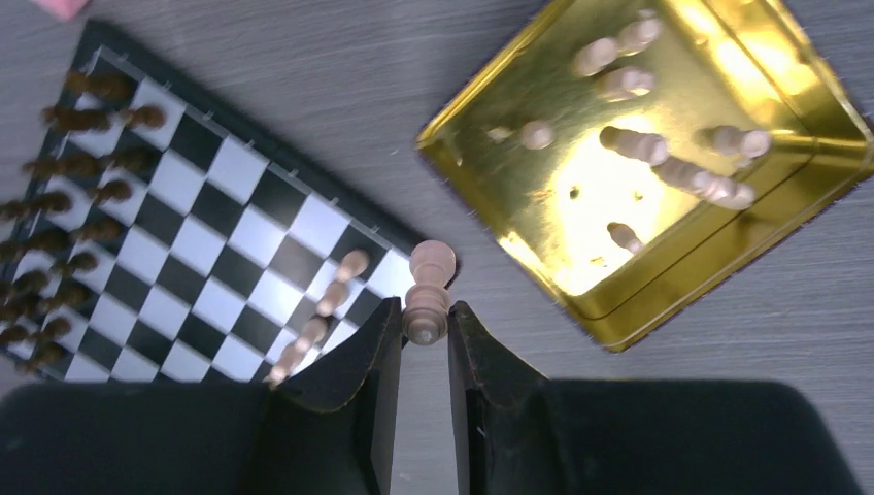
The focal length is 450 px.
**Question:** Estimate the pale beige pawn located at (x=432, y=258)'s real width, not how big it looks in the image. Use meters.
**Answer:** About 0.013 meters across.

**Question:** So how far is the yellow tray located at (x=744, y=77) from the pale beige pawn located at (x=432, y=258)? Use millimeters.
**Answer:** Roughly 224 millimeters in a straight line.

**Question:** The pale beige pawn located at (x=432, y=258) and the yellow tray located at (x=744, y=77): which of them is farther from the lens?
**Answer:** I'd go with the yellow tray.

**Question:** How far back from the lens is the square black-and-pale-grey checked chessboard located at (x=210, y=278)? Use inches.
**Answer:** About 12.4 inches.

